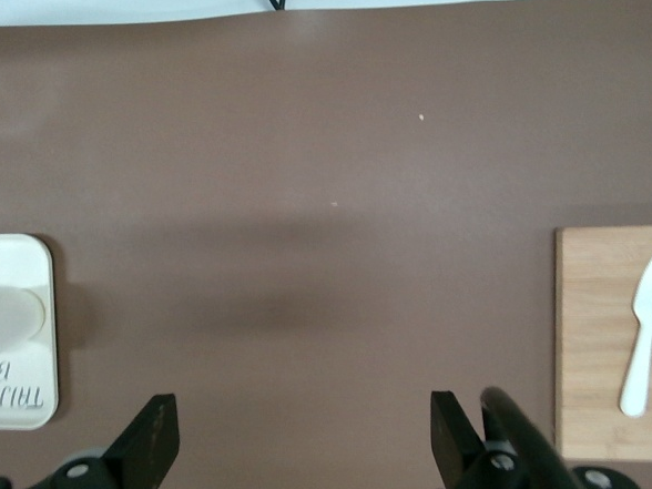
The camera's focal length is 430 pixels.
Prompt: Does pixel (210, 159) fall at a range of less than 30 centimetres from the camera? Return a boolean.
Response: False

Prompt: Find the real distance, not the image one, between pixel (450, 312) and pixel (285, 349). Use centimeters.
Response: 18.1 centimetres

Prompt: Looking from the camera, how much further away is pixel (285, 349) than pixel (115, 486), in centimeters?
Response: 36.5 centimetres

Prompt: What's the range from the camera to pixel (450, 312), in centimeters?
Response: 44.9 centimetres

